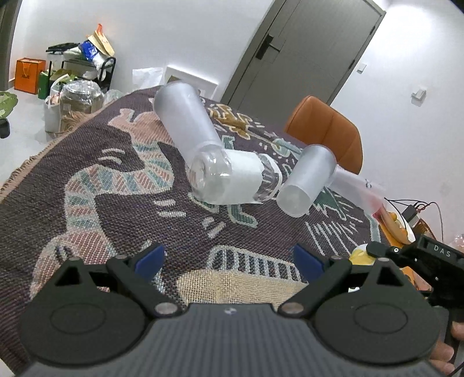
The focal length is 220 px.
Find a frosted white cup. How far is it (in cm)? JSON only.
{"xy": [177, 105], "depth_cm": 28.6}
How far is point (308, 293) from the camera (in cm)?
6.7
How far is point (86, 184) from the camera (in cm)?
19.3
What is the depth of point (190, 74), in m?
1.48
